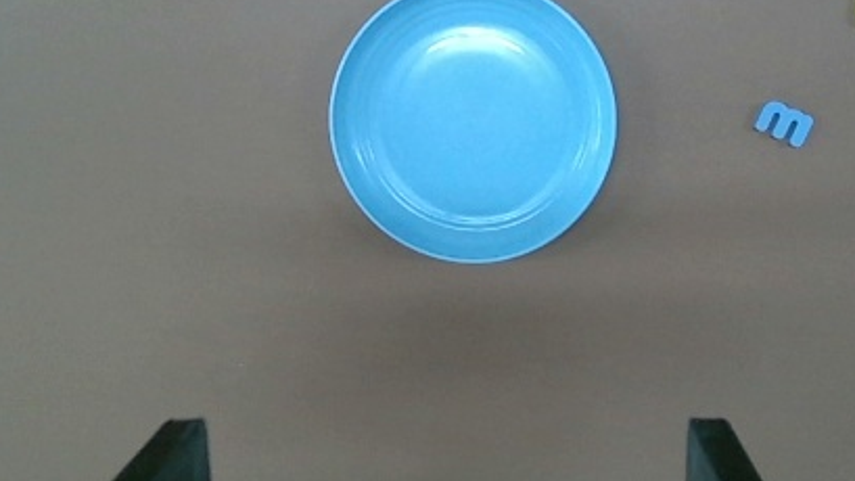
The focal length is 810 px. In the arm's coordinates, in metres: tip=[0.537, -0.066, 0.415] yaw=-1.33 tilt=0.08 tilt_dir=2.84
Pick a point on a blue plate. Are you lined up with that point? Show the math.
Blue plate: at (475, 105)
Spot straight below the gripper: (511, 128)
Gap right in the picture ≈ -0.025 m
Gap up in the picture ≈ 0.016 m
Picture right, in the arm's axes = (cos(yaw), sin(yaw)) = (cos(-1.33), sin(-1.33)) = (0.238, -0.971)
Picture up, in the arm's axes = (-sin(yaw), cos(yaw)) = (0.971, 0.238)
Move = gap right × picture right + gap up × picture up = -0.025 × (0.238, -0.971) + 0.016 × (0.971, 0.238) = (0.010, 0.028) m
Goal = tip + move = (0.537, -0.066) + (0.010, 0.028) = (0.547, -0.038) m
Length of the move = √(0.010² + 0.028²) = 0.030 m
Lined up (within 0.02 m)? 0.030 ≥ 0.02, so no
